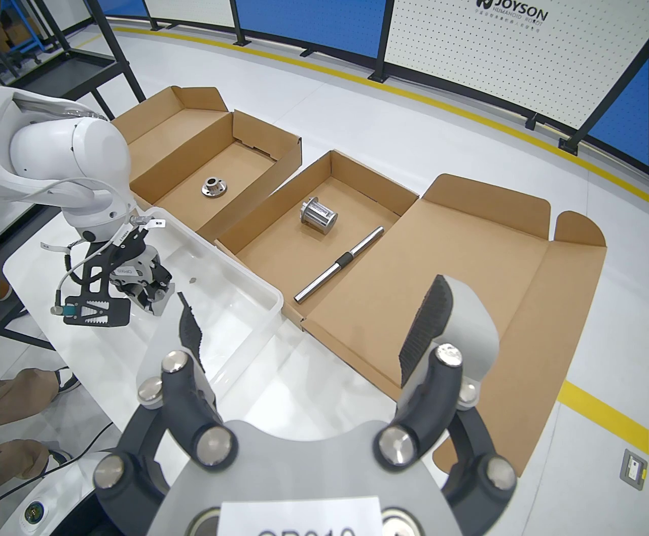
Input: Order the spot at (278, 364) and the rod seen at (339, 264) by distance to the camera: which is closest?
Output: spot at (278, 364)
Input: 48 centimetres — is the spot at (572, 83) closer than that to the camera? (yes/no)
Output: no
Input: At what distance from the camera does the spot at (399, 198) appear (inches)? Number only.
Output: 18.9
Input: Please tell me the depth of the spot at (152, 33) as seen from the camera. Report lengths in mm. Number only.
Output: 1931
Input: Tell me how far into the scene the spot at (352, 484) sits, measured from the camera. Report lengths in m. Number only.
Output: 0.052
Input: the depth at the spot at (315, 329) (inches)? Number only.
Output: 12.9
